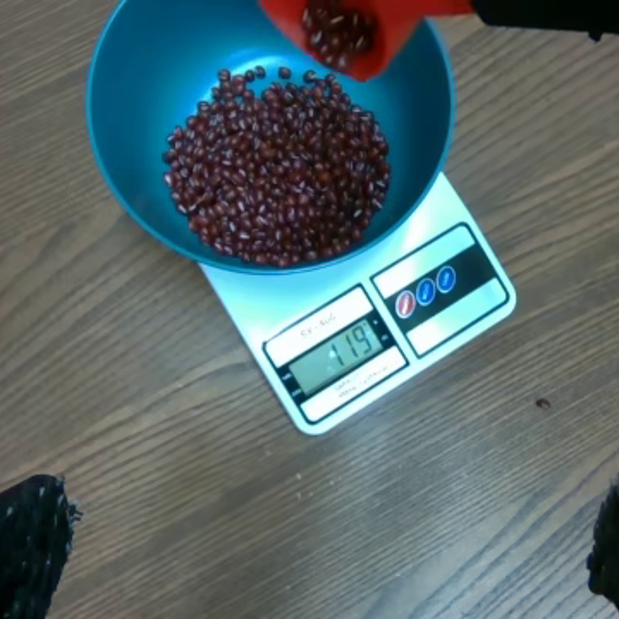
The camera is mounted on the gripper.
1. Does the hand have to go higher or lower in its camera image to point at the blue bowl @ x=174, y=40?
Up
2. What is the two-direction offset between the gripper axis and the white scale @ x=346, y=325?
Right: 0.002 m, then down: 0.077 m
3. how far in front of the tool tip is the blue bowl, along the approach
0.252 m
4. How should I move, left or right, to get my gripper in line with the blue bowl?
Left
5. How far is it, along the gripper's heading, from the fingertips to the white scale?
0.215 m
